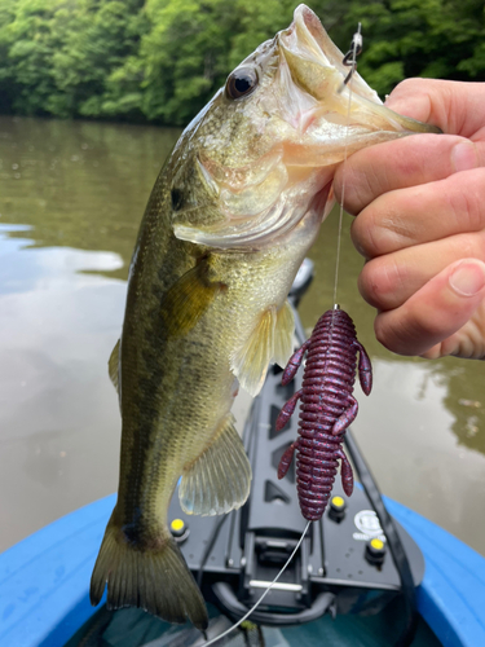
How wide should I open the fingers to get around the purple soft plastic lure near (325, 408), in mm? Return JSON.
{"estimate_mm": 31}
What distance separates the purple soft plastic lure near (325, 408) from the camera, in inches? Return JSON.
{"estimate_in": 10}
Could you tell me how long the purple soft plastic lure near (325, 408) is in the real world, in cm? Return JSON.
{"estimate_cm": 9}
